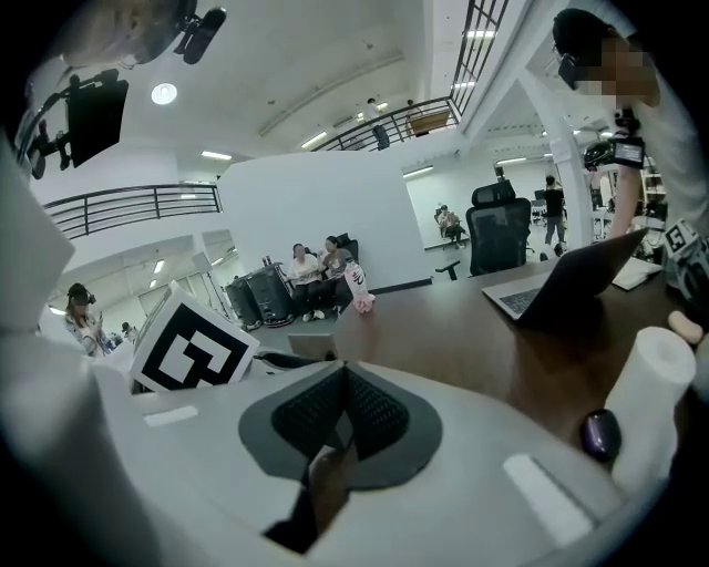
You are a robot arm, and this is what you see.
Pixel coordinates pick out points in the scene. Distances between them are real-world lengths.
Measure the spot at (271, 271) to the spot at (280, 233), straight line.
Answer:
Around 2.5 ft.
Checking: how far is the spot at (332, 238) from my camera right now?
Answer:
The depth is 8.4 ft.
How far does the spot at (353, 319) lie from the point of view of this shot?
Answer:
That's 1.9 ft.
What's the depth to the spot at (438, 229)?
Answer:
About 13.7 ft.
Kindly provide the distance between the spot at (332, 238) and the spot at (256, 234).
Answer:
Estimated: 5.7 ft.
